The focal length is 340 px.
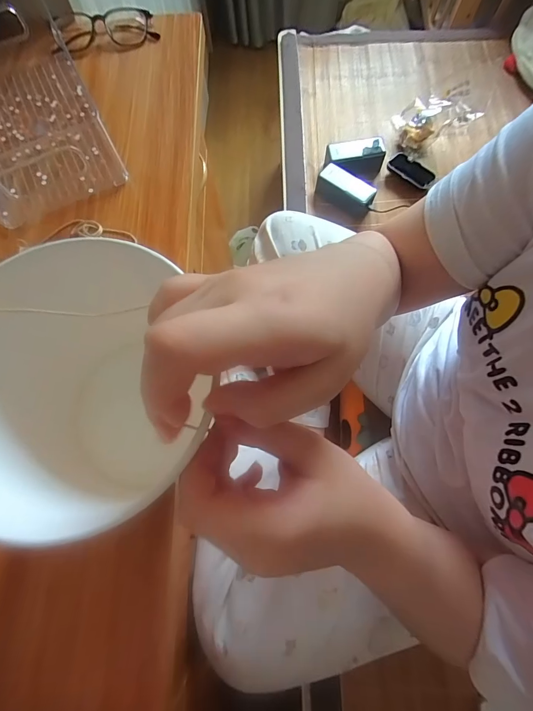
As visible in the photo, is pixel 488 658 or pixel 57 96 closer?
pixel 488 658

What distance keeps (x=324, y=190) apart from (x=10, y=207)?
0.61 meters

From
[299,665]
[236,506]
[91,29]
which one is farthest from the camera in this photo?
[91,29]

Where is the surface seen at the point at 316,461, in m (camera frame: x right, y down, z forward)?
(0.027, 0.058, 0.186)

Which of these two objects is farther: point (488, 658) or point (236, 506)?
point (488, 658)

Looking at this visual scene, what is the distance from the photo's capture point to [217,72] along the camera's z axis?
1.24 m

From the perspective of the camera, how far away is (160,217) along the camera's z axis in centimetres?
38.5

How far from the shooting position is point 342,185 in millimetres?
754

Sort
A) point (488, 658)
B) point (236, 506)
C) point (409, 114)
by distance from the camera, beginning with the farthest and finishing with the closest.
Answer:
point (409, 114) > point (488, 658) > point (236, 506)

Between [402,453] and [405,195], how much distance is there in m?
0.59

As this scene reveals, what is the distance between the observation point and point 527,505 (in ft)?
0.81

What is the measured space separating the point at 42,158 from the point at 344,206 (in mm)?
581

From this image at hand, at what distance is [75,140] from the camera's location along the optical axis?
15.99 inches

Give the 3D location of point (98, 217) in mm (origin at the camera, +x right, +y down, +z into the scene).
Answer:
(-184, -151, 375)

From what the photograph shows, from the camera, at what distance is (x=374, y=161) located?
0.79 m

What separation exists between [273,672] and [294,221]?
57.9cm

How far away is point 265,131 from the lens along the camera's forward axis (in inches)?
49.83

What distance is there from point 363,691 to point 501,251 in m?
0.67

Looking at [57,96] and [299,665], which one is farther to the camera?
[57,96]

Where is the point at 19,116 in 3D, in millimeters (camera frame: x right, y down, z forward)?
(-307, -296, 425)

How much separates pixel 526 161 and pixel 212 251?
29.12 inches

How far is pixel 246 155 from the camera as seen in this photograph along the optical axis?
4.221ft

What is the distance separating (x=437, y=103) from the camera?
722mm
